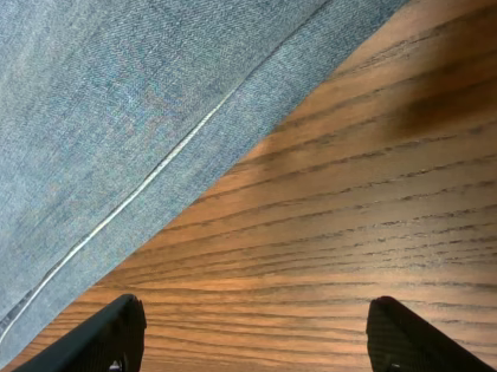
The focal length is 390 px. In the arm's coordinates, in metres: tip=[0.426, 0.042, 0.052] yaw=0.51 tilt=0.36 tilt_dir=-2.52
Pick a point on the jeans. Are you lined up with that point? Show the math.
Jeans: at (30, 131)
Spot straight below the gripper: (310, 202)
Offset right in the picture ≈ -0.131 m
Offset up in the picture ≈ 0.011 m
Picture right, in the arm's axes = (cos(yaw), sin(yaw)) = (cos(0.51), sin(0.51)) = (0.873, 0.488)
Picture up, in the arm's axes = (-sin(yaw), cos(yaw)) = (-0.488, 0.873)
Move = offset right * picture right + offset up * picture up = -0.131 * (0.873, 0.488) + 0.011 * (-0.488, 0.873) = (-0.120, -0.054) m
New position = tip + move = (0.426, 0.042) + (-0.120, -0.054) = (0.306, -0.012) m
Distance to move = sqrt((-0.120)^2 + (-0.054)^2) = 0.132 m
Lined up (within 0.02 m)? 0.132 >= 0.02, so no
